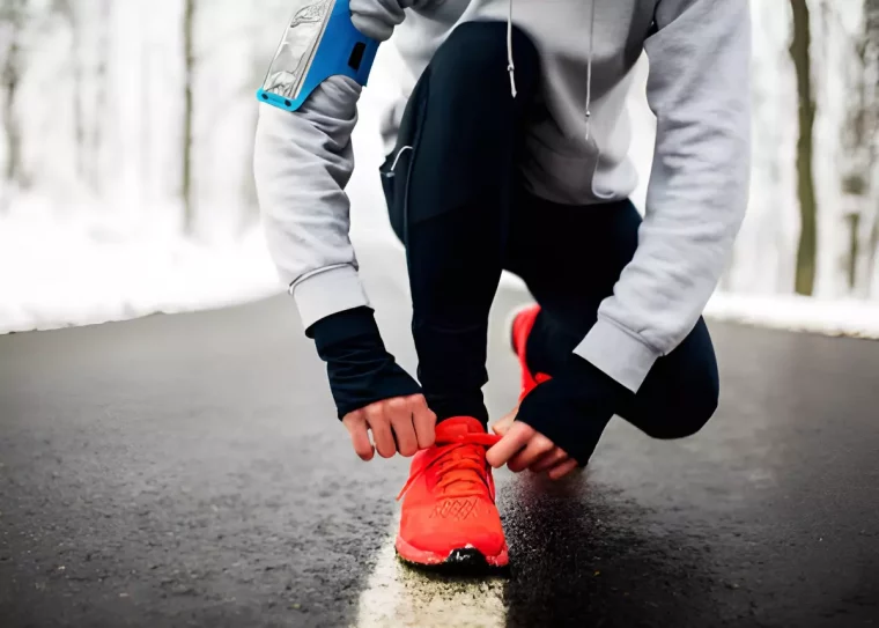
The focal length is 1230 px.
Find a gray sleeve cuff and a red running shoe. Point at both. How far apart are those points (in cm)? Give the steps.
Gray sleeve cuff: pixel (618, 354), depth ~ 117.5 cm
Red running shoe: pixel (452, 501), depth ~ 119.3 cm
Gap across the image ~ 21.3 cm
Depth gap = 119.3 - 117.5 = 1.8 cm
Distance = sqrt(gap across the image**2 + depth gap**2) = sqrt(21.3**2 + 1.8**2) = 21.4 cm
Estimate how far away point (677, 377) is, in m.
1.356
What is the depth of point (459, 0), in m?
1.345
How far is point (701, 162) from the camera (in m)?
1.187
